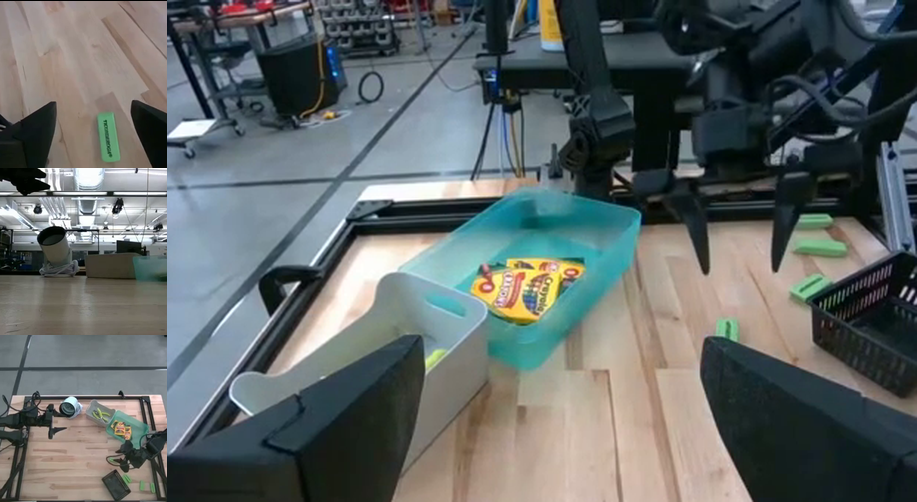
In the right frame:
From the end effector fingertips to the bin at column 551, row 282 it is forty-three centimetres.
